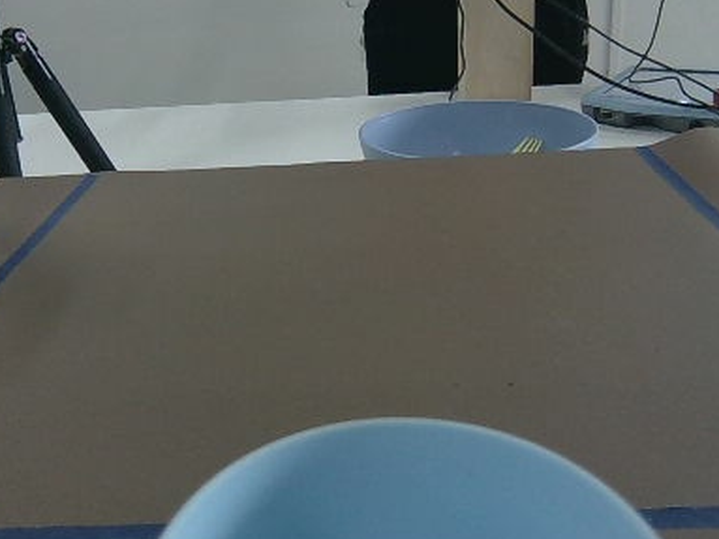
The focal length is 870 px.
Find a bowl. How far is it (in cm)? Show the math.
Position in the image: (458, 126)
Edges: (359, 133), (593, 123)
Apparent size = √((593 - 359)² + (133 - 123)²) = 234 px
True size ≈ 19.7 cm
Distance from the camera = focal length × true size / apparent size = 870 × 19.7 / 234 = 73.2 cm
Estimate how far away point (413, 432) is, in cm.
18.5
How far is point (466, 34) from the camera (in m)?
1.173
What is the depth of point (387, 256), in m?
0.476
